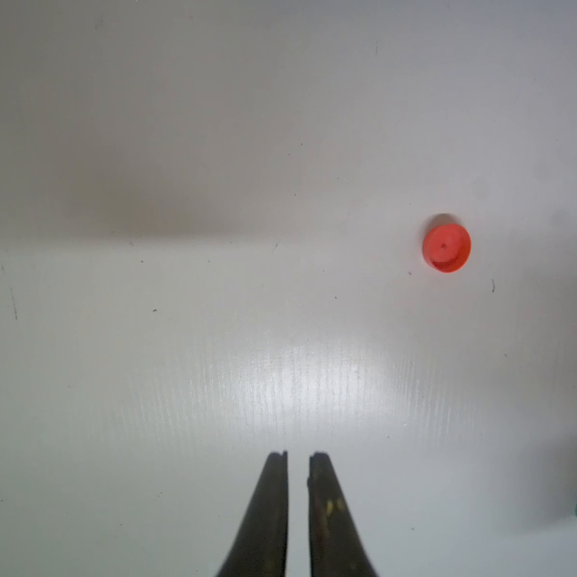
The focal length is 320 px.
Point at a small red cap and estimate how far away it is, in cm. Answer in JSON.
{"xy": [446, 245], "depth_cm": 18.9}
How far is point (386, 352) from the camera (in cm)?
20.1
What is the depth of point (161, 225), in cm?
16.8
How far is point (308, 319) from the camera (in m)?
0.190
